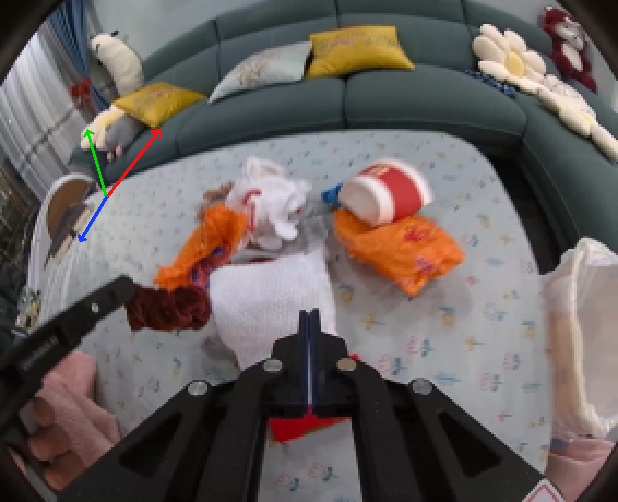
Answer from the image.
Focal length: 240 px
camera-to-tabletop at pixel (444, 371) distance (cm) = 16
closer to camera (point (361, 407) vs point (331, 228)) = point (361, 407)
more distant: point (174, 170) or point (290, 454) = point (174, 170)
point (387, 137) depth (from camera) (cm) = 36
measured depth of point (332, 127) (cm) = 72
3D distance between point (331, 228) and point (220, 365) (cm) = 19
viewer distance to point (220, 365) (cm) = 20
